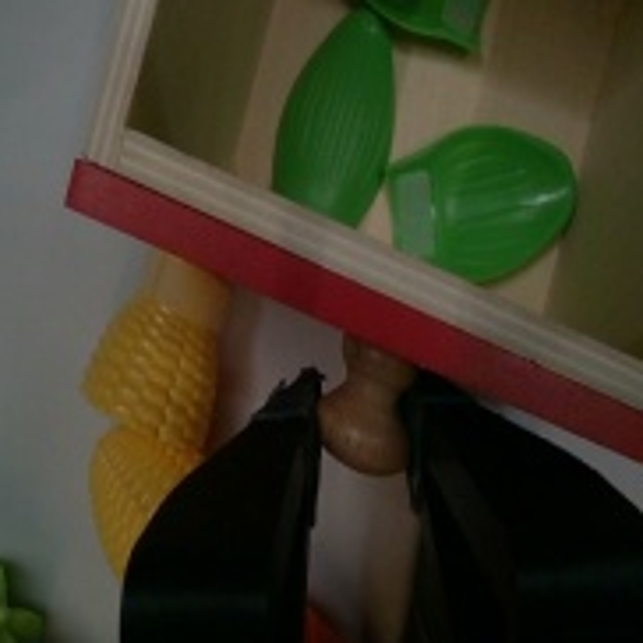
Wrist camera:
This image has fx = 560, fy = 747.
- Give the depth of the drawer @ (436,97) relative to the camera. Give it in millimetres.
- 168 millimetres
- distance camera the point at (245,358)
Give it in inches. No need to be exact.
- 7 inches
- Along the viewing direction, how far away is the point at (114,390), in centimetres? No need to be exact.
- 15 centimetres
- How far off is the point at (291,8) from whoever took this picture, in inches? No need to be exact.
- 7 inches
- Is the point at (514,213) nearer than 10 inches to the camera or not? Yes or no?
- Yes
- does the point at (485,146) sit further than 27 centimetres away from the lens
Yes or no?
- No
